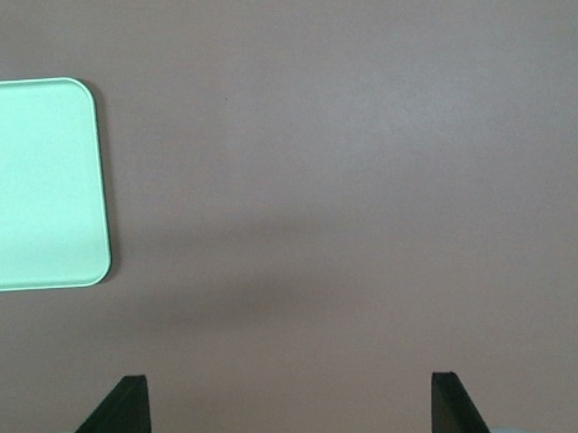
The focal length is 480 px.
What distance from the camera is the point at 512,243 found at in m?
0.602

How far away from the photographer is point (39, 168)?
0.633 metres

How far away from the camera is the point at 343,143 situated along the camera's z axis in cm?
60.3

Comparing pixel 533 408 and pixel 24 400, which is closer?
pixel 533 408

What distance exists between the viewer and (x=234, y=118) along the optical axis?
0.610 metres

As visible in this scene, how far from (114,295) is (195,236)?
13.5 centimetres

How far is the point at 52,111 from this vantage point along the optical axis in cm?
62.3

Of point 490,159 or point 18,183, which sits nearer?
point 490,159

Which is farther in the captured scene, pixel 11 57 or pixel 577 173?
pixel 11 57

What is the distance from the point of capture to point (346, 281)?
624mm

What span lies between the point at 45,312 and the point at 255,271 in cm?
28.7

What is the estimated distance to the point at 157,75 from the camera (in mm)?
611

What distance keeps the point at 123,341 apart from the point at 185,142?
279mm

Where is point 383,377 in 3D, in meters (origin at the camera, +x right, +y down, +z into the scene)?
(0.126, 0.215, 0.636)

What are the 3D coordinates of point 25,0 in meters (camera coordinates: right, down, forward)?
(-0.328, -0.270, 0.613)

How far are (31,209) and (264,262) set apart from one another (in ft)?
1.009

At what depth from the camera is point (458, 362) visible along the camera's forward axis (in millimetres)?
626

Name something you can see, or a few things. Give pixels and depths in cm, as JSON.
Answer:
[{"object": "tray", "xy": [9, 185], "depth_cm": 63.9}]
